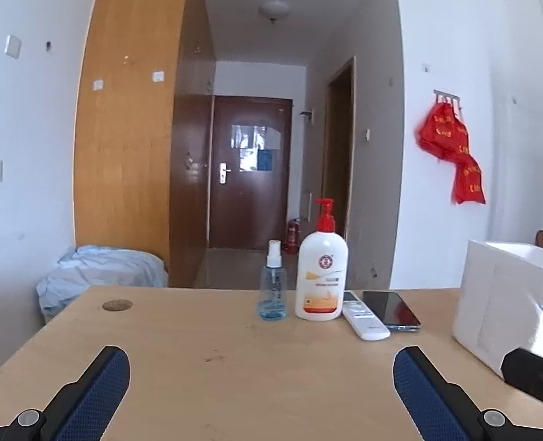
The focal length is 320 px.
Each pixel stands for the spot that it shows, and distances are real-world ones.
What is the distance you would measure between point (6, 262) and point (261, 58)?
3.792m

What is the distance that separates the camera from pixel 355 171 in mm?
2423

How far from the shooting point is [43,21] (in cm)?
101.9

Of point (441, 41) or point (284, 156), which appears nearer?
point (441, 41)

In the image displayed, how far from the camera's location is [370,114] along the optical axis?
213.0 cm

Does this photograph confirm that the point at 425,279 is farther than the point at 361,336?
Yes

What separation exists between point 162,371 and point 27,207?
127.9 centimetres

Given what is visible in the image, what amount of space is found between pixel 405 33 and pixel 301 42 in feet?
6.455

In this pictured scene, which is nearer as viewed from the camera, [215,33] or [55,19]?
[55,19]

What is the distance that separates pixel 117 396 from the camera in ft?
0.283

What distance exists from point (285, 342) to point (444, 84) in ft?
6.240

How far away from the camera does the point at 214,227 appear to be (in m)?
4.238

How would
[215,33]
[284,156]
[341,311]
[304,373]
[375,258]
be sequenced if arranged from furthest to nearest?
[284,156] → [215,33] → [375,258] → [341,311] → [304,373]

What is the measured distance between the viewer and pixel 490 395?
28.6cm

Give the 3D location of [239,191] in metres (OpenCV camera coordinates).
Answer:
(-0.414, -0.388, 4.227)

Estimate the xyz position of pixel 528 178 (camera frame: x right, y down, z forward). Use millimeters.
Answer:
(1881, -366, 1821)

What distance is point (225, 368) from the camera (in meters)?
0.363

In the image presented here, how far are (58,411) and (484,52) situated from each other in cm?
253.3

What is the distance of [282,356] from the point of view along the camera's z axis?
0.400 metres

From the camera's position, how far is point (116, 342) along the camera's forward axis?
1.296 feet

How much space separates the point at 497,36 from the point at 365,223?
5.937 feet

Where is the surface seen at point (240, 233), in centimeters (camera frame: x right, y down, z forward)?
(-40.7, 17.4, 429.0)

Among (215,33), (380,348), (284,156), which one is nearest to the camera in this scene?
(380,348)
